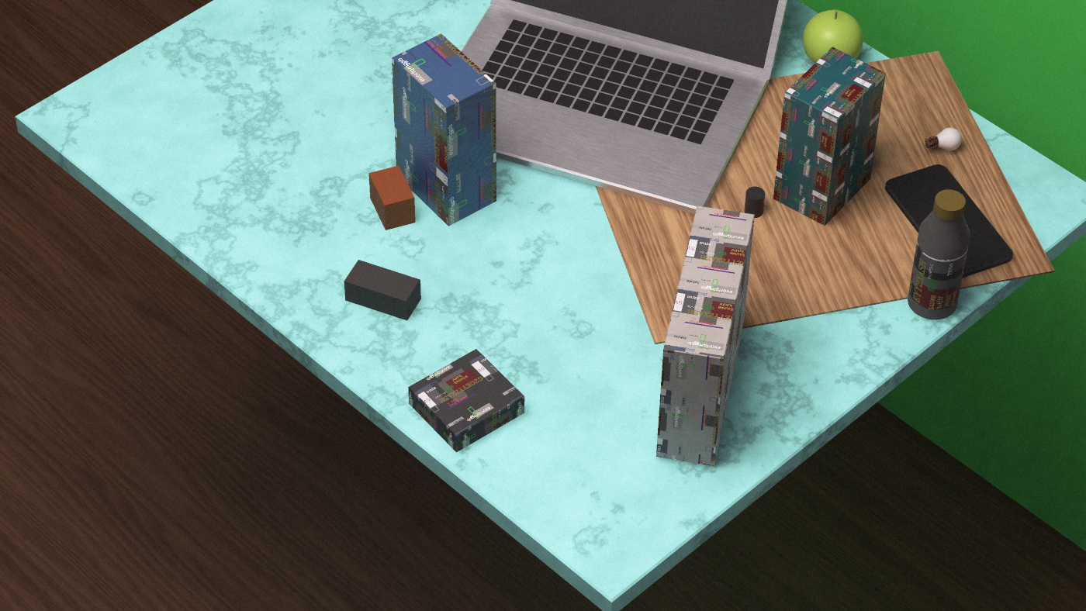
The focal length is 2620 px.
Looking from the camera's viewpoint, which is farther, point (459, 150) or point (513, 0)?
point (513, 0)

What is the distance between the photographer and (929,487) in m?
3.640

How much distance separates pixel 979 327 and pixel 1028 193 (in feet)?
2.298

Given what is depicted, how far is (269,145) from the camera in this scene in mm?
2835

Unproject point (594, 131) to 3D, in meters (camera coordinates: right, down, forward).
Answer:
(0.056, -0.188, 2.835)

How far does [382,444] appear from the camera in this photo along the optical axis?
3681 mm

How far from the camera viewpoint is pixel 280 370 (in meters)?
3.773

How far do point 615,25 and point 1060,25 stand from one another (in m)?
0.540

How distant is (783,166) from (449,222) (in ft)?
1.162

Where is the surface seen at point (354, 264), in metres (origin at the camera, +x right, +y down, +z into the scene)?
(-0.192, -0.042, 2.675)

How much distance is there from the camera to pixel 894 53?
331.3cm

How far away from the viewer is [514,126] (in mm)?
2839

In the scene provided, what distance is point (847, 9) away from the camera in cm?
333.5

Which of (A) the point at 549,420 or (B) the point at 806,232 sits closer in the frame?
(A) the point at 549,420

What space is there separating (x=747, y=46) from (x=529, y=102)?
0.250 metres

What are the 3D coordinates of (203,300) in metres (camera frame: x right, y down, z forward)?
(-0.500, -0.007, 3.865)

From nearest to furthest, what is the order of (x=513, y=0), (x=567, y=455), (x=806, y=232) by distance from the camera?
(x=567, y=455)
(x=806, y=232)
(x=513, y=0)

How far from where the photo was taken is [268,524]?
11.753ft

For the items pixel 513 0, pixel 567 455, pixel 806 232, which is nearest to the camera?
pixel 567 455

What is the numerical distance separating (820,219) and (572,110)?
0.999 feet

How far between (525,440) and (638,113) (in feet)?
1.532

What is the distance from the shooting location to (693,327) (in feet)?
8.023

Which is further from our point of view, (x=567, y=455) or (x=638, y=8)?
(x=638, y=8)
